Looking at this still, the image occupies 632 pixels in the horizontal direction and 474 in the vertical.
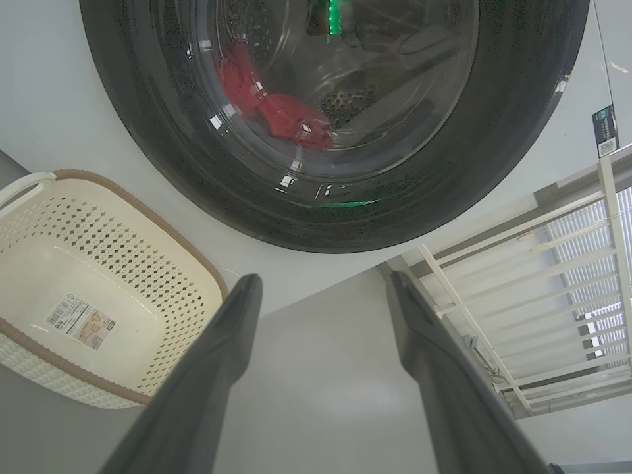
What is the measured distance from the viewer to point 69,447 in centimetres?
38.2

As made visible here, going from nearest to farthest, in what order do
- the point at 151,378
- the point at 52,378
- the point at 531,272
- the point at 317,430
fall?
the point at 52,378, the point at 151,378, the point at 317,430, the point at 531,272

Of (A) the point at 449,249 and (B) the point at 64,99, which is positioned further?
(A) the point at 449,249

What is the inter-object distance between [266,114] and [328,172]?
120mm

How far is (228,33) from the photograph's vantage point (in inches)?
15.48

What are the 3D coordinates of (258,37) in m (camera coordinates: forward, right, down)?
(0.406, -0.074, -0.257)

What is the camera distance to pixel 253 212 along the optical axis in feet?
1.407

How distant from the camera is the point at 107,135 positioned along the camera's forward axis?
0.415m

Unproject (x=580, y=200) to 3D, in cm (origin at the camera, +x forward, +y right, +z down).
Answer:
(143.7, 122.8, -16.8)

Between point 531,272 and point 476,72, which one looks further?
point 531,272

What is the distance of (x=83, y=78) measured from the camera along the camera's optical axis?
368mm

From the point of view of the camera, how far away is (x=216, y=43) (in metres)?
0.382

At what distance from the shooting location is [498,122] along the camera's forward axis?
0.338m

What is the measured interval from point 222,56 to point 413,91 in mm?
245

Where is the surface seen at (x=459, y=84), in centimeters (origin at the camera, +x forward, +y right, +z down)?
(35.4, 16.1, -17.2)

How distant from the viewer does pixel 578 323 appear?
188.0 cm

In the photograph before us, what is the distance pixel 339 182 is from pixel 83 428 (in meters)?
0.452

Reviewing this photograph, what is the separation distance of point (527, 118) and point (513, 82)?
0.135 ft

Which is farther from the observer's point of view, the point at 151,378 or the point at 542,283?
the point at 542,283

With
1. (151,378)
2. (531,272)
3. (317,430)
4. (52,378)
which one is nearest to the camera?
(52,378)

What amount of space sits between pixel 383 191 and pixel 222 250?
0.912 ft

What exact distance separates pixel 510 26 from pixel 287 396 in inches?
29.06

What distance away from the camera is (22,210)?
36.2 centimetres
